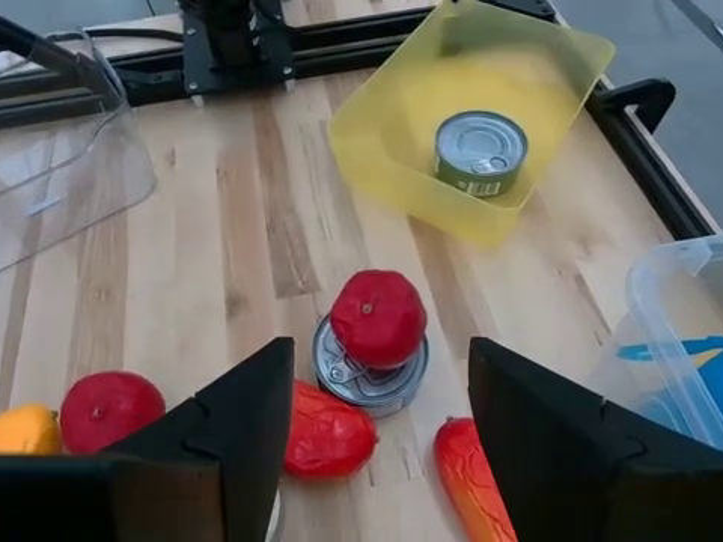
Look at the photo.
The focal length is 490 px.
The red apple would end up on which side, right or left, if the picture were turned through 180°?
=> right
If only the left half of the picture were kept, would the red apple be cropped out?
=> no
